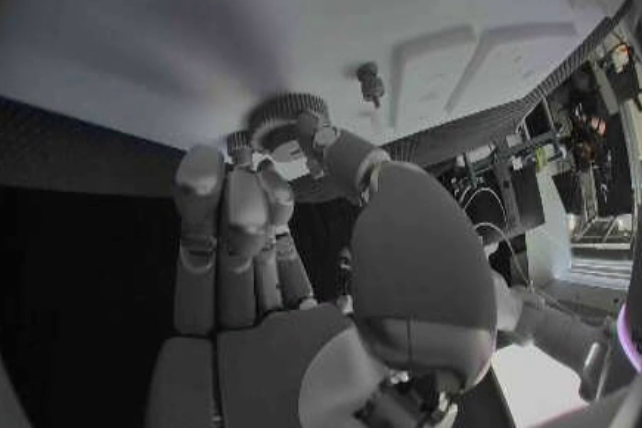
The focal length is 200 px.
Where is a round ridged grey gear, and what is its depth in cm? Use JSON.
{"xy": [272, 124], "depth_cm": 12.1}
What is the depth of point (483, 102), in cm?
18.3
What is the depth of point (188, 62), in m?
0.071
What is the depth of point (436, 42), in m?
0.089
